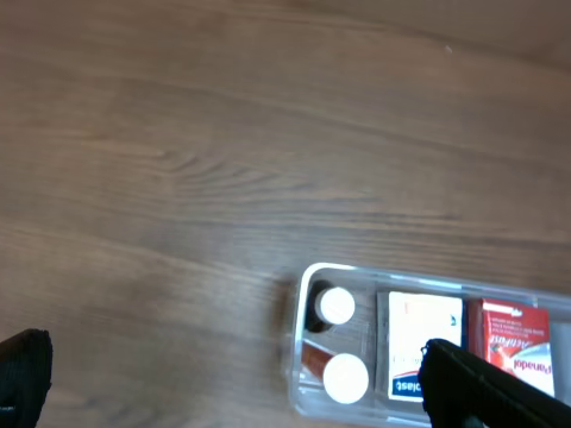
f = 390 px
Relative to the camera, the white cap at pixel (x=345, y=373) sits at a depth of 11.4 in.
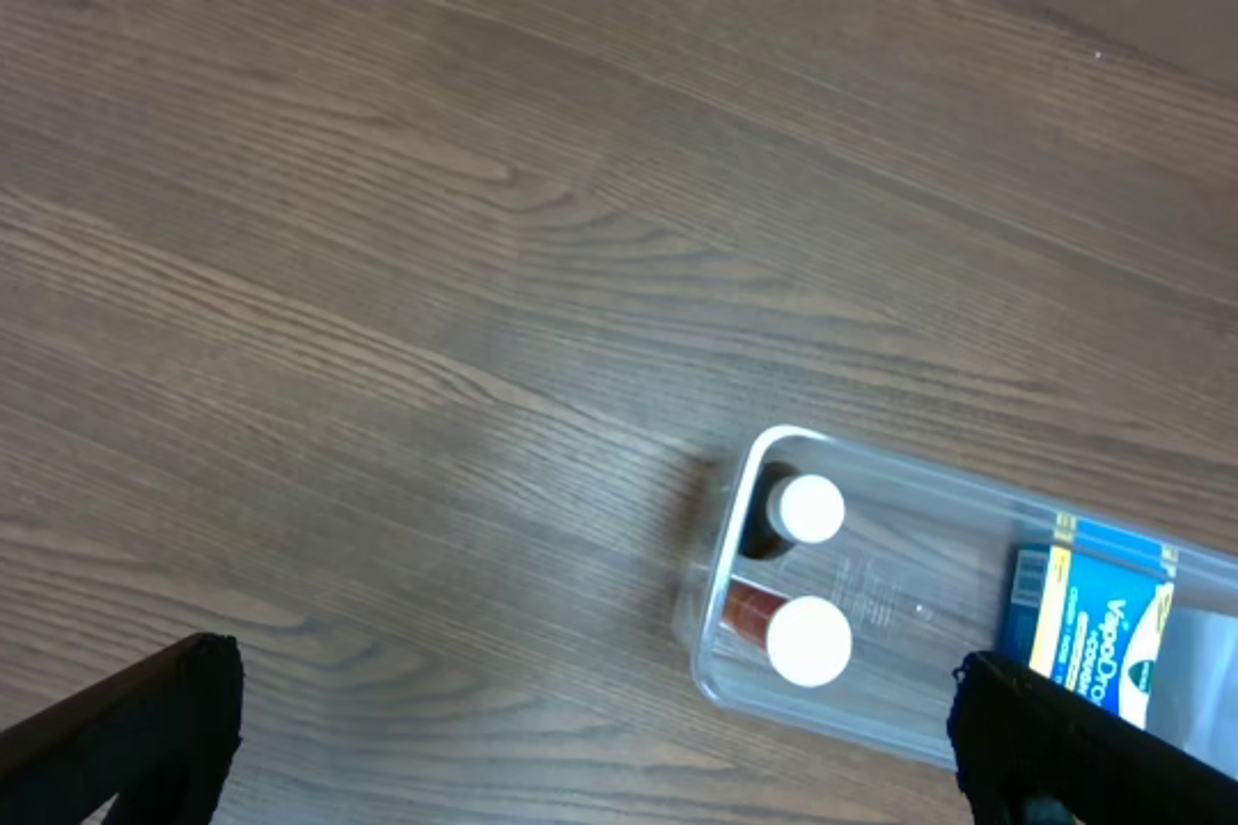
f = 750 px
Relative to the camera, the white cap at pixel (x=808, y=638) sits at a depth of 11.5 in.
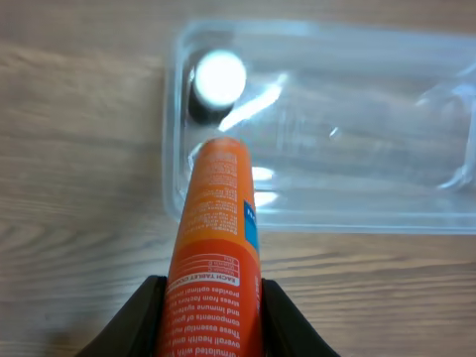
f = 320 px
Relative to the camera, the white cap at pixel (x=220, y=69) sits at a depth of 7.0 in.
